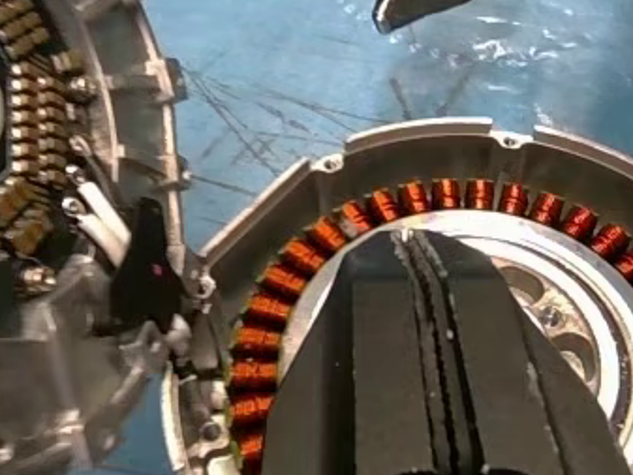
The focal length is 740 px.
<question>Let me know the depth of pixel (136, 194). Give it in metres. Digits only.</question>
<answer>0.112</answer>
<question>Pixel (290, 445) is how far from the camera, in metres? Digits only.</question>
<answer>0.065</answer>
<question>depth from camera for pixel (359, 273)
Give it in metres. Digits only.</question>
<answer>0.084</answer>
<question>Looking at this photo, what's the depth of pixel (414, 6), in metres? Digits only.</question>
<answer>0.167</answer>
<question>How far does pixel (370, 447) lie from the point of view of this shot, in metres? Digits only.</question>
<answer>0.062</answer>
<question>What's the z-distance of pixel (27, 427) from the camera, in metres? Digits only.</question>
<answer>0.080</answer>
